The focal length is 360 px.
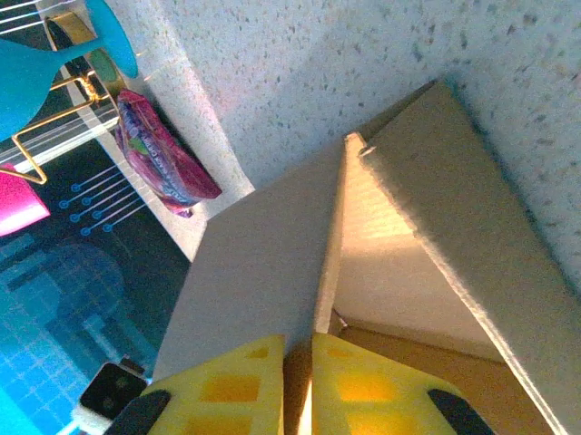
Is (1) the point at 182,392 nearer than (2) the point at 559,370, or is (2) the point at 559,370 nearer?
(1) the point at 182,392

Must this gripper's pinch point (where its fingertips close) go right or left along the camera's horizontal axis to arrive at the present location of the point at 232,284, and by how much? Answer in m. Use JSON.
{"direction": "left", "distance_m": 0.027}

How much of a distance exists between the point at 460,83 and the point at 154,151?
0.286 meters

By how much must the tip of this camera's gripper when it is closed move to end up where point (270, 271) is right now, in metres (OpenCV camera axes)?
(-0.010, -0.016, 0.041)

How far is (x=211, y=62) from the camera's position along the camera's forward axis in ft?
0.725

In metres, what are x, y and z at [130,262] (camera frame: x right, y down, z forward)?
(-0.357, 0.091, 0.783)

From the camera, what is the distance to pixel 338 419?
5.6cm

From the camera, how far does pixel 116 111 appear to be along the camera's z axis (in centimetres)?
42.1

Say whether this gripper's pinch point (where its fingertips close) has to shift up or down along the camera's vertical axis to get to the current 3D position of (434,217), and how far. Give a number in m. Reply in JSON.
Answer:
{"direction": "up", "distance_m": 0.036}

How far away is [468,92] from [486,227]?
0.044 meters

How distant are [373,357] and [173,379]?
0.135 ft

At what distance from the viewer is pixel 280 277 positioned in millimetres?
125

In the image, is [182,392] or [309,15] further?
[309,15]

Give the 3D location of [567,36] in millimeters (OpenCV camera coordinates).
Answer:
(69, -46, 88)

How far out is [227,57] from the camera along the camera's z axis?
204 mm

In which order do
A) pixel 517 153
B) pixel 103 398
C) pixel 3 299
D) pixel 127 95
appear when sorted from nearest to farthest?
pixel 517 153, pixel 103 398, pixel 127 95, pixel 3 299

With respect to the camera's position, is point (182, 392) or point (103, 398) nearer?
point (182, 392)

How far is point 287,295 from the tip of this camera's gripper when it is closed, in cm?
2.5

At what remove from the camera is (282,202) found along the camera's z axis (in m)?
0.153

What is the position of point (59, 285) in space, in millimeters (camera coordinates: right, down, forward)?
(-477, 131, 722)

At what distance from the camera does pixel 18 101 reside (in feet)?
0.900

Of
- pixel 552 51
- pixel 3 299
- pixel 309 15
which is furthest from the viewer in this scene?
pixel 3 299

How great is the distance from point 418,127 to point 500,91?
1.09 inches

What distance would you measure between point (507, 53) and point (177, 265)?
2.644 ft

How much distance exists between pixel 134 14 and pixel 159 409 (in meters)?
0.289

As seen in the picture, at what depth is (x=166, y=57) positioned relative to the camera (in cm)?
26.3

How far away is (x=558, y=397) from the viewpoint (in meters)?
0.117
